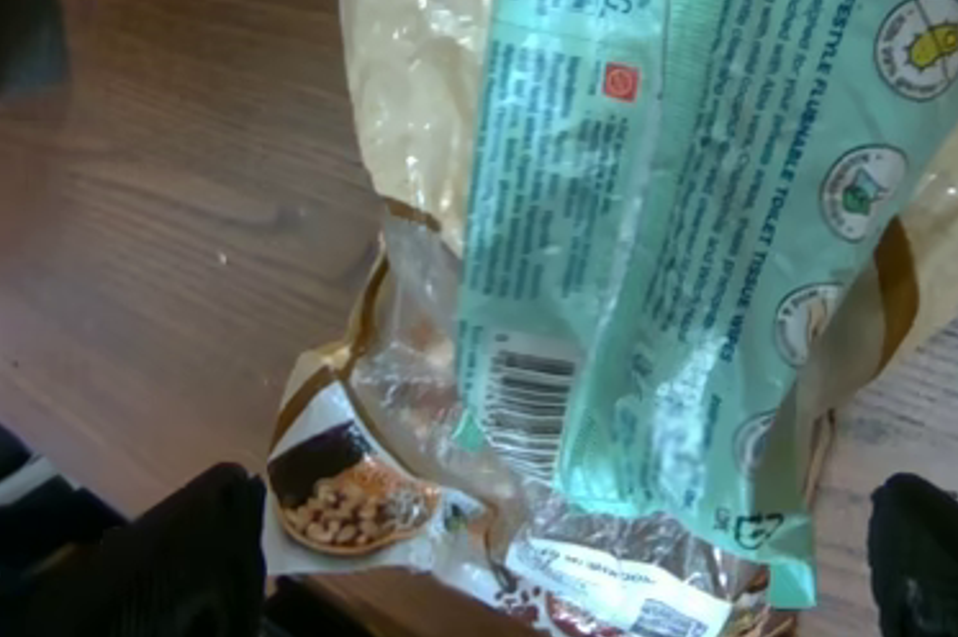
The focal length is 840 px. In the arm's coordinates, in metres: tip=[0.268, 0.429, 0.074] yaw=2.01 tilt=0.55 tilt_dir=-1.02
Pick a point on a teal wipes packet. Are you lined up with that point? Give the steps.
Teal wipes packet: pixel (725, 134)
Where the gripper would land: (698, 372)
Error right in the image ≈ -0.003 m
Error up in the image ≈ 0.032 m
Image right, in the arm's axes = (cos(yaw), sin(yaw)) = (cos(2.01), sin(2.01)) = (-0.425, 0.905)
Image up, in the arm's axes = (-sin(yaw), cos(yaw)) = (-0.905, -0.425)
Move = error right × image right + error up × image up = -0.003 × (-0.425, 0.905) + 0.032 × (-0.905, -0.425) = (-0.028, -0.016) m
Target = tip + move = (0.268, 0.429) + (-0.028, -0.016) = (0.240, 0.413) m
Distance to move = √((-0.028)² + (-0.016)²) = 0.032 m
Lined up (within 0.02 m)? 0.032 ≥ 0.02, so no
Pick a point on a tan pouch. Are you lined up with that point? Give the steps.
Tan pouch: pixel (404, 55)
Where the gripper would land: (698, 372)
Error right in the image ≈ -0.073 m
Error up in the image ≈ 0.028 m
Image right, in the arm's axes = (cos(yaw), sin(yaw)) = (cos(2.01), sin(2.01)) = (-0.425, 0.905)
Image up, in the arm's axes = (-sin(yaw), cos(yaw)) = (-0.905, -0.425)
Move = error right × image right + error up × image up = -0.073 × (-0.425, 0.905) + 0.028 × (-0.905, -0.425) = (0.006, -0.078) m
Target = tip + move = (0.268, 0.429) + (0.006, -0.078) = (0.274, 0.351) m
Distance to move = √(0.006² + (-0.078)²) = 0.078 m
Lined up (within 0.02 m)? 0.078 ≥ 0.02, so no
